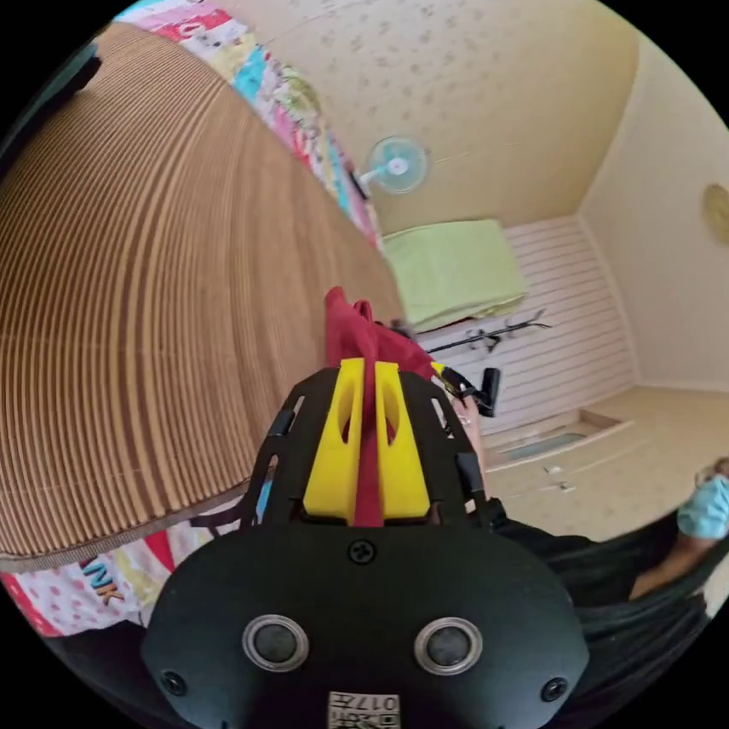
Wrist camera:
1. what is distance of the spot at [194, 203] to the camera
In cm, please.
23.6
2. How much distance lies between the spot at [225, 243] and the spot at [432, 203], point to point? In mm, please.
1914
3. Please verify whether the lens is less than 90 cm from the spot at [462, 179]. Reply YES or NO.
NO
